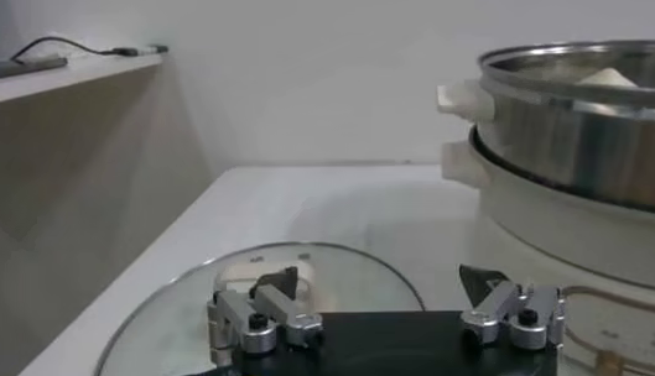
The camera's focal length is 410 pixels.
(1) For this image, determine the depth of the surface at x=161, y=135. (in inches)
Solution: The surface at x=161, y=135 sits about 30 inches away.
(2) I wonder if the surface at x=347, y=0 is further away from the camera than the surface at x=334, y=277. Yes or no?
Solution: Yes
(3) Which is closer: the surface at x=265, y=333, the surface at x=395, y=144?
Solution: That would be the surface at x=265, y=333.
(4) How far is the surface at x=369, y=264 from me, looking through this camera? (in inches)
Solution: 18 inches, roughly.
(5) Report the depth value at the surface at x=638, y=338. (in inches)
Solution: 10 inches.
